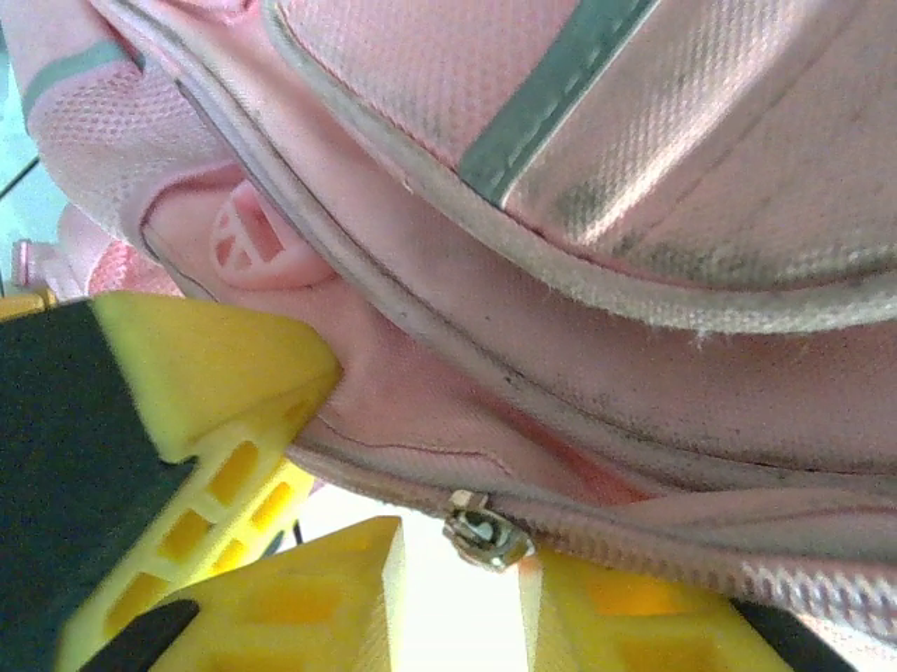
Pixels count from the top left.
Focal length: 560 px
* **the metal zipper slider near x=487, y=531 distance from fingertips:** 1.9 cm
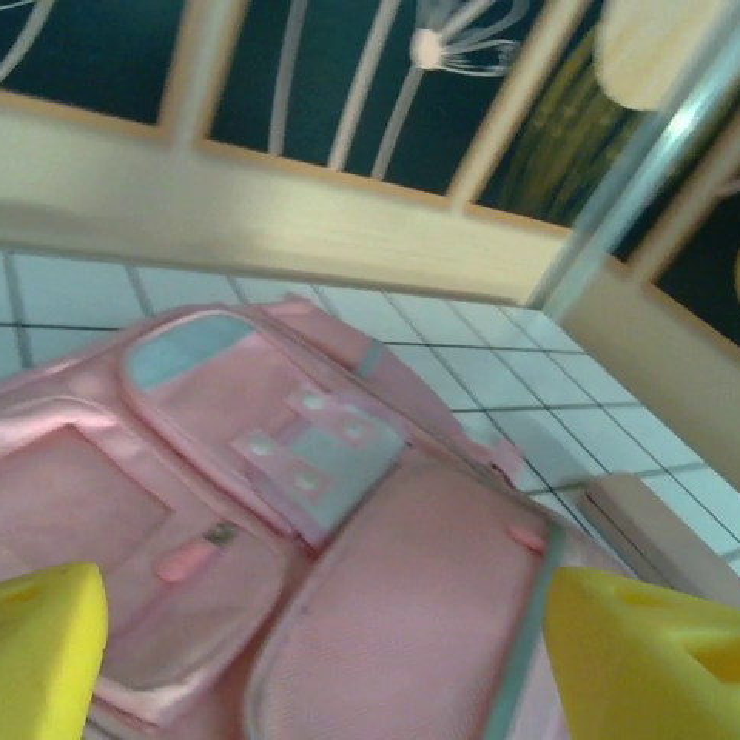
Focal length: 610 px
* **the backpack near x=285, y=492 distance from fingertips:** 23.9 cm
